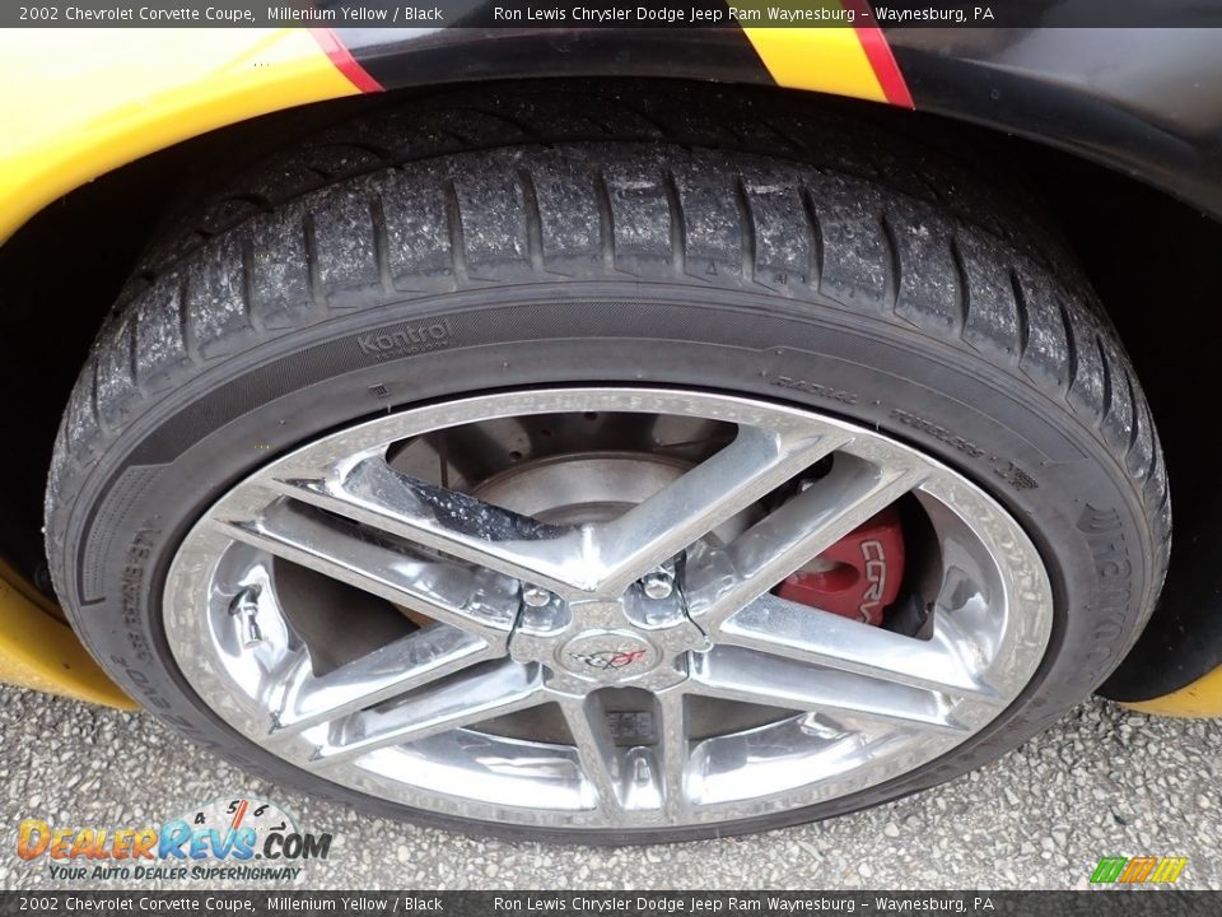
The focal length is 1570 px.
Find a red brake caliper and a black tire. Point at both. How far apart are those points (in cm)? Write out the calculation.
Red brake caliper: pixel (854, 572), depth: about 99.9 cm
Black tire: pixel (605, 306), depth: about 75.7 cm
Gap across the image: about 21.5 cm
Depth gap = 99.9 - 75.7 = 24.2 cm
Distance = sqrt(gap across the image^2 + depth gap^2) = sqrt(21.5^2 + 24.2^2) = 32.4 cm
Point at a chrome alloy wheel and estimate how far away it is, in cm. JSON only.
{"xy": [597, 610], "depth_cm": 89.6}
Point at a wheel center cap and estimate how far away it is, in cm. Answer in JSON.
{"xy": [609, 655], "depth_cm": 92.8}
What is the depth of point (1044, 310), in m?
0.794
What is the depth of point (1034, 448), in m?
0.806
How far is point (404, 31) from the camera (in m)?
0.684
